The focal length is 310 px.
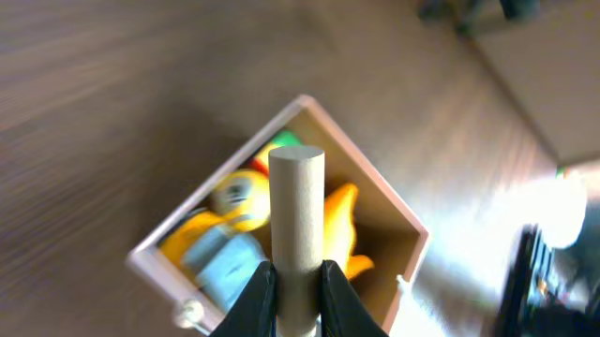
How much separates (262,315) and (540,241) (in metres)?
0.721

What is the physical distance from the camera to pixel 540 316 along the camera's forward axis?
0.465 metres

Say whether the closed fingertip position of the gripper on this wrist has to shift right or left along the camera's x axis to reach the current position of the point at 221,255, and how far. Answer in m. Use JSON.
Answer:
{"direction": "left", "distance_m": 0.056}

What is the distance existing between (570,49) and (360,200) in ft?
2.402

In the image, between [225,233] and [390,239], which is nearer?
[225,233]

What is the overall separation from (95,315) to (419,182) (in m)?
0.436

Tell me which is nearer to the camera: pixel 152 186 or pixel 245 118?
pixel 152 186

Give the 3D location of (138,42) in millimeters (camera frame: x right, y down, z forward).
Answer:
(-173, -135, 321)

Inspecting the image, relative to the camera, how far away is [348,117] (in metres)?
0.444

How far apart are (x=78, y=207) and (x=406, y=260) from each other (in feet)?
0.971

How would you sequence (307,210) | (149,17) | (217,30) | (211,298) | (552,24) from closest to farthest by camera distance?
(307,210)
(211,298)
(149,17)
(217,30)
(552,24)

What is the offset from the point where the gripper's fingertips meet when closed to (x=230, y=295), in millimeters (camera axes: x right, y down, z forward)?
(-50, 57, 124)

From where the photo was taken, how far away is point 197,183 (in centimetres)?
30.4

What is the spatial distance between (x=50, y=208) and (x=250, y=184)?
0.160m

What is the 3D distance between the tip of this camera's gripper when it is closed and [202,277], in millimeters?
141

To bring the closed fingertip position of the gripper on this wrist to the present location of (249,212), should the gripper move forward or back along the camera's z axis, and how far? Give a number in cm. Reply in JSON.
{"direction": "forward", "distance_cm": 17.1}

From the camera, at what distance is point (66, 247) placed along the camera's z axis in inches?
9.35

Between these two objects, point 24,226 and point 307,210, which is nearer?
point 307,210

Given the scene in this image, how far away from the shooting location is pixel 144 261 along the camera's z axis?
0.854 ft

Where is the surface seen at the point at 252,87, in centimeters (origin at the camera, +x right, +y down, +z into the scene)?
(-5.9, -10.1, 37.5)

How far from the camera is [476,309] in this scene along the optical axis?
454 mm

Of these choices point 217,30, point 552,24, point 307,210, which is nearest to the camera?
point 307,210

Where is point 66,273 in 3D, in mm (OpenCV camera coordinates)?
(-181, 81, 232)

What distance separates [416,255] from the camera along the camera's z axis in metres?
0.293

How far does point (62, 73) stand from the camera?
27.5cm

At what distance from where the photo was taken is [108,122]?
28.2 cm

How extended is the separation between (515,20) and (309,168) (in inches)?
17.59
